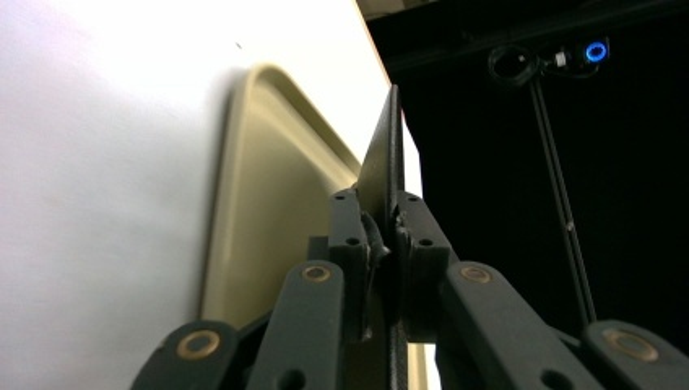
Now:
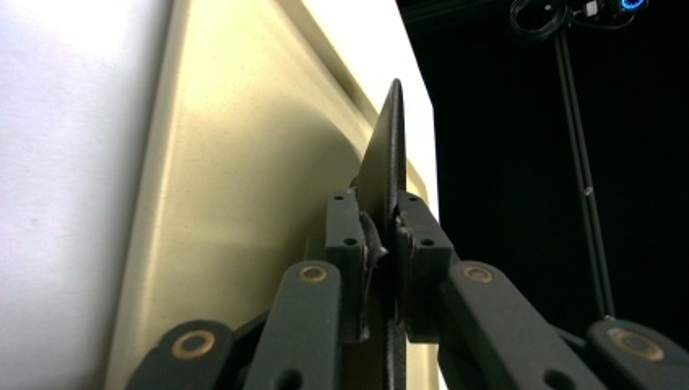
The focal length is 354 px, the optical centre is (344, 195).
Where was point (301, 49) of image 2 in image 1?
[297, 123]
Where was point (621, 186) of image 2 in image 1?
[600, 221]
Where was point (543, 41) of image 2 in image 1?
[520, 87]
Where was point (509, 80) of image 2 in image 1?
[490, 122]
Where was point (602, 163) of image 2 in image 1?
[580, 199]
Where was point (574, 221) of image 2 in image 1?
[558, 255]
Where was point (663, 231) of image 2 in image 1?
[642, 264]
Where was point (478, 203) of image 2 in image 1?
[466, 239]
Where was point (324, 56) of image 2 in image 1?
[315, 125]
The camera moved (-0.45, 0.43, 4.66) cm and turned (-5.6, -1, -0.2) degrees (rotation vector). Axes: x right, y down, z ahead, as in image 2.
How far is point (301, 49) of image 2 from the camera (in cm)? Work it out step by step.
Match in image 1: (297, 123)
Lens distortion: small
With the camera's turn undone = (297, 123) rotated by (5.6, 1, 0.2) degrees = (302, 86)
Parallax in y = 86 - 49 = 37 px
Pixels from centre = 86 - 195 = -109 px
Depth = (focal length * move down - pixels from centre * move ahead) / parallax = (354 * 0.43 - (-109) * 4.66) / 37 = (152.22 - (-507.94)) / 37 = 660.16 / 37 = 17.8 cm
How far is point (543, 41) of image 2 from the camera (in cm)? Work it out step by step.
Match in image 1: (520, 87)
Lens distortion: small
With the camera's turn undone = (520, 87) rotated by (5.6, 1, 0.2) degrees = (535, 47)
Parallax in x = 535 - 543 = -8 px, too small to triangulate
Estimated depth ≈ 110.7 cm
